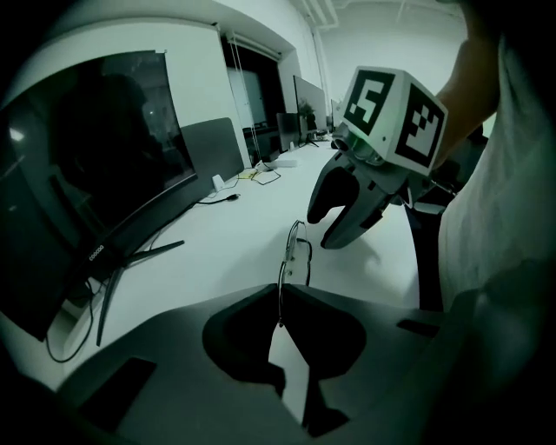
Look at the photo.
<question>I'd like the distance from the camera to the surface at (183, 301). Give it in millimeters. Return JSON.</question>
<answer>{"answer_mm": 167}</answer>
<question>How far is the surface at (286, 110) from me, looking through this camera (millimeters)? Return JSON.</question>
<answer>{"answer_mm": 1240}</answer>
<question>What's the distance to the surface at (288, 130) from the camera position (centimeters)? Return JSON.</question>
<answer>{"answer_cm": 79.6}</answer>
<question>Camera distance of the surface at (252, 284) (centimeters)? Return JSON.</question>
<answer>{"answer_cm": 18.2}</answer>
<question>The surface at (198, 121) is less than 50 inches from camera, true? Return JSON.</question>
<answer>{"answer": true}</answer>
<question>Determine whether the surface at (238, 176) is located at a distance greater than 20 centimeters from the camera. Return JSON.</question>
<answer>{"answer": true}</answer>
